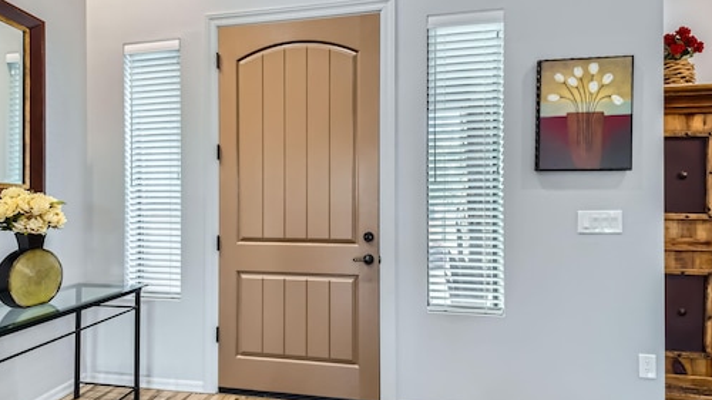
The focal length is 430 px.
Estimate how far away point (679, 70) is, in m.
2.67
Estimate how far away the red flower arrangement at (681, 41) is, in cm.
271.3
